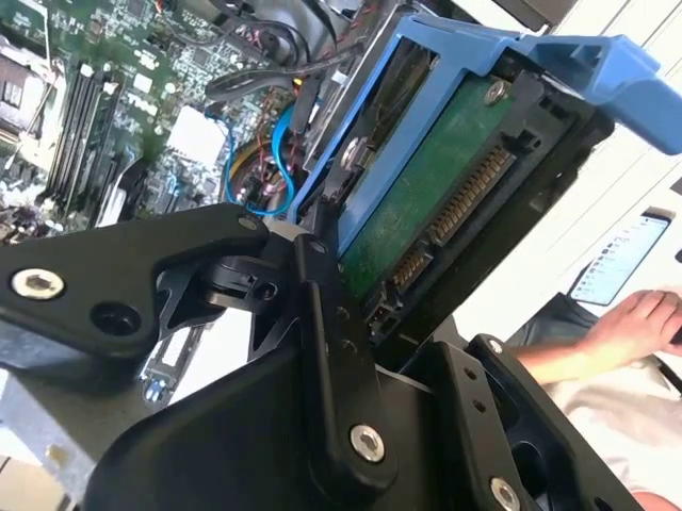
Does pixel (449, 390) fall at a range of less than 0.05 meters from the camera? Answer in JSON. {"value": false}
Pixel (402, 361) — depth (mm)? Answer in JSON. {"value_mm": 114}
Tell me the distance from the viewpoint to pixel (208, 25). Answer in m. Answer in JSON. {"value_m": 0.348}
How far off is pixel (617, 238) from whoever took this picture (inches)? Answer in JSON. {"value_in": 23.1}
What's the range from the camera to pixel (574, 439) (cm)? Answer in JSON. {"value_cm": 9.3}
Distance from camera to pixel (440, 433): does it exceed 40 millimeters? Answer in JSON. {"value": true}
